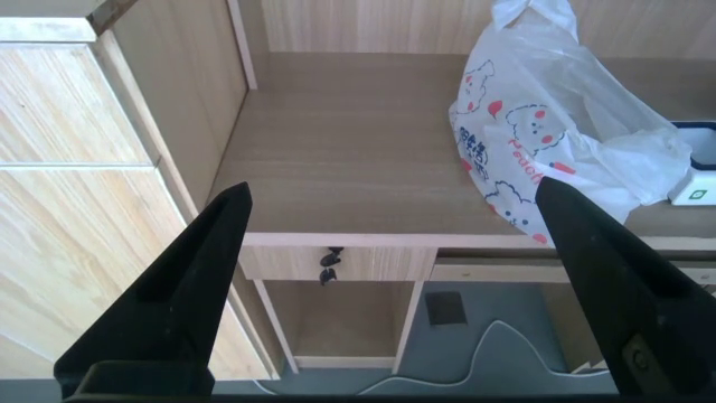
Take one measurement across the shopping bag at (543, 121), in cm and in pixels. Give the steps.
True span: about 31.0 cm
Edge pixels: (476, 42), (626, 217)
Span in the image = sqrt((626 - 476)^2 + (217 - 42)^2) = 230 px
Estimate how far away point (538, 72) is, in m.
0.562
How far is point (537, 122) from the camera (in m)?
0.402
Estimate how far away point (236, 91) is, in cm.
59.1
